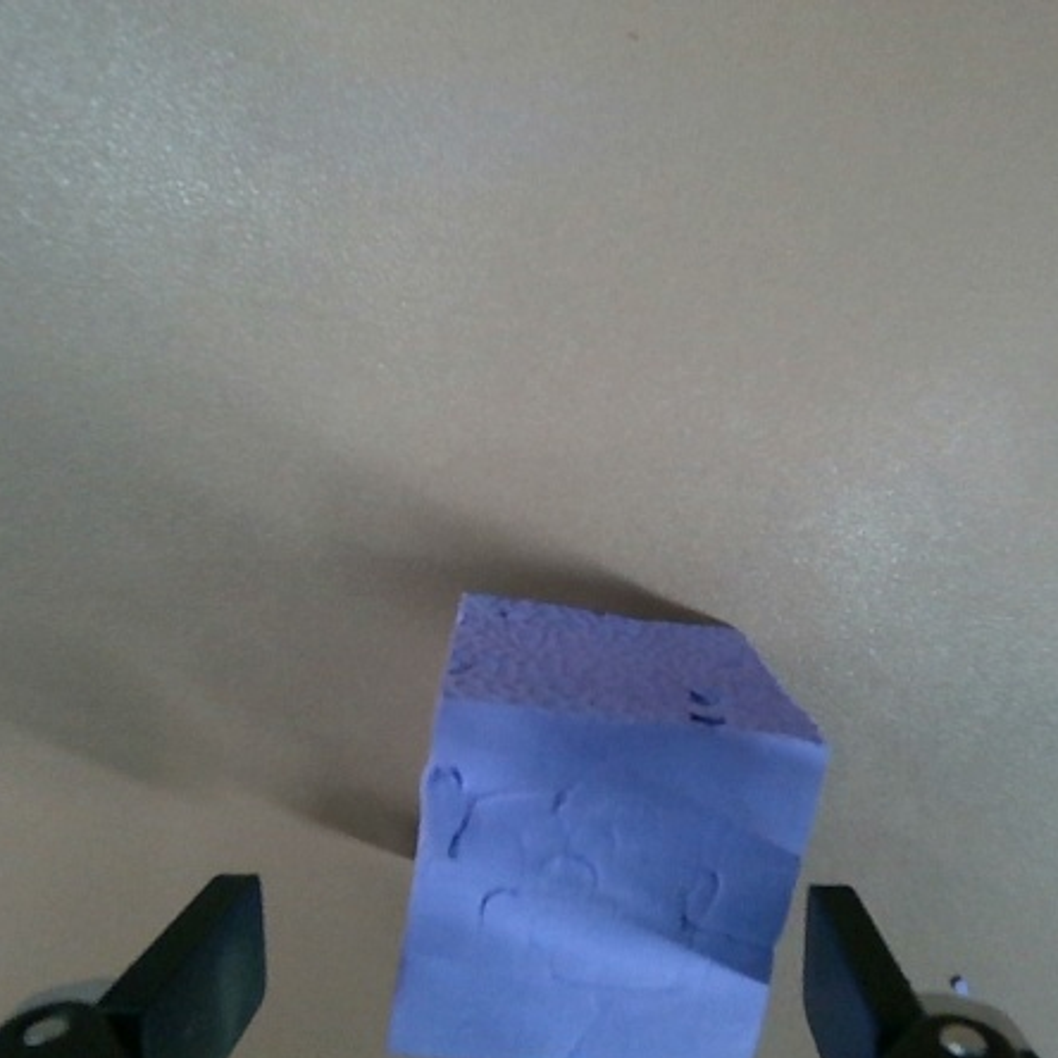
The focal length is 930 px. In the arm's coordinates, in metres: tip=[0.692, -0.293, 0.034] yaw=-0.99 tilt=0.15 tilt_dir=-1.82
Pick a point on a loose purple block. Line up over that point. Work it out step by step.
Loose purple block: at (596, 873)
Where the gripper would land: (536, 931)
Offset right in the image ~ 0.009 m
Offset up in the image ~ 0.023 m
Image right, in the arm's axes = (cos(yaw), sin(yaw)) = (cos(-0.99), sin(-0.99)) = (0.549, -0.836)
Image up, in the arm's axes = (-sin(yaw), cos(yaw)) = (0.836, 0.549)
Move = offset right * image right + offset up * image up = 0.009 * (0.549, -0.836) + 0.023 * (0.836, 0.549) = (0.024, 0.005) m
New position = tip + move = (0.692, -0.293) + (0.024, 0.005) = (0.716, -0.288) m
Distance to move = sqrt(0.024**2 + 0.005**2) = 0.025 m
Already lined up (within 0.02 m)? 0.025 >= 0.02, so no
